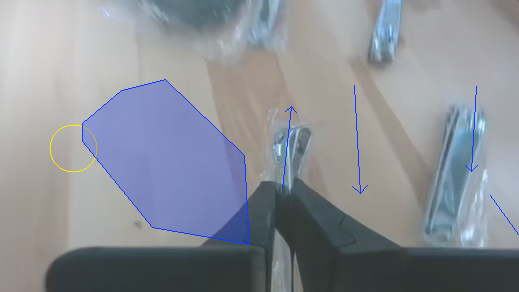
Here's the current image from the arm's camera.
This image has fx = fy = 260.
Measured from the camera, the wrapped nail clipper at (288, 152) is eleven centimetres away.
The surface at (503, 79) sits sixteen centimetres from the camera.
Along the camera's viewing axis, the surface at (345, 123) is fifteen centimetres out.
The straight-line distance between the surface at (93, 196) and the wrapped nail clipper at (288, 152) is eleven centimetres.
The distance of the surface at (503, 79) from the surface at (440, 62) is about four centimetres.
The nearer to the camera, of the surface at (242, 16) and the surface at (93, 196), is the surface at (93, 196).
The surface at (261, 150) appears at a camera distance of fifteen centimetres.
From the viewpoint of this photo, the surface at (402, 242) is thirteen centimetres away.
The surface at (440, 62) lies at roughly seventeen centimetres from the camera.
